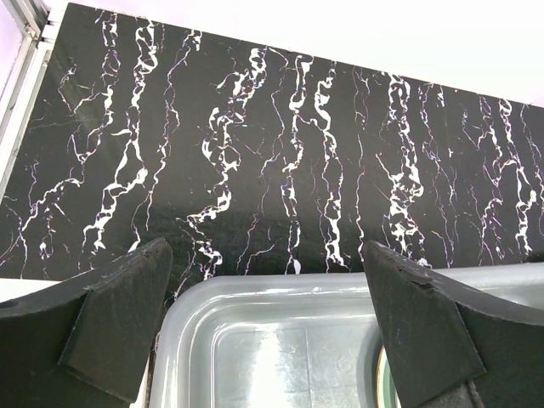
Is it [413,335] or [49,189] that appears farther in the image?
[49,189]

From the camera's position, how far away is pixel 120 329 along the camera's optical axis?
97 mm

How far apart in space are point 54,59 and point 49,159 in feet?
0.472

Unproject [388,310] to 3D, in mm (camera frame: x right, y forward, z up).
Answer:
(42, 120, -38)

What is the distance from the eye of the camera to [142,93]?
0.442 meters

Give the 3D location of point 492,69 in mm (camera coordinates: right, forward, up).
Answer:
(357, 534, 224)

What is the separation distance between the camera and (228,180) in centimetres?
43.2

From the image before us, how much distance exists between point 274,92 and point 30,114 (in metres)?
0.317

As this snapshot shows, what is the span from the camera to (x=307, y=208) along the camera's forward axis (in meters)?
0.445

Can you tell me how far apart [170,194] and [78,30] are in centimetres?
27.0

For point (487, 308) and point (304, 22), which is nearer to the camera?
point (487, 308)

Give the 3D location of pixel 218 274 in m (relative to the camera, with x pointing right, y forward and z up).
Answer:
(-0.066, 0.394, -0.081)

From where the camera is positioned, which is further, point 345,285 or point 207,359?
point 207,359

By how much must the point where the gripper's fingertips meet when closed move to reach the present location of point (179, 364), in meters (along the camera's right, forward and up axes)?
(-0.062, 0.074, -0.088)

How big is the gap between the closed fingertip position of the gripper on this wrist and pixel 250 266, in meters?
0.263

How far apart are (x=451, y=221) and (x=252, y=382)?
359mm

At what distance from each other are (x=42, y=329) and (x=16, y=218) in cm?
38.5

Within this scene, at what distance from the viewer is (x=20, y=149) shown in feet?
1.270

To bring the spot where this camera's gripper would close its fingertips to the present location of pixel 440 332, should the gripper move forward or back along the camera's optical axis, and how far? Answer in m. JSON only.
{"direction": "back", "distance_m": 0.065}

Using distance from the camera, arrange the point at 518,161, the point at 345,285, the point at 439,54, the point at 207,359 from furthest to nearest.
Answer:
the point at 518,161, the point at 439,54, the point at 207,359, the point at 345,285

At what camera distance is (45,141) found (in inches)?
15.59

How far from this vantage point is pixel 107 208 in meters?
0.389

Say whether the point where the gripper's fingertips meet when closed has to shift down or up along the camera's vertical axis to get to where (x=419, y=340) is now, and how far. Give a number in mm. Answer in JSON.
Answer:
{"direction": "down", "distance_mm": 20}

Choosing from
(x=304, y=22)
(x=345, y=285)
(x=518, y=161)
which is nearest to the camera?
(x=345, y=285)

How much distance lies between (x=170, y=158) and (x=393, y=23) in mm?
361

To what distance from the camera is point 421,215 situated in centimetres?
48.1

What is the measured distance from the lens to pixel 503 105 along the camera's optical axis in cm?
58.9
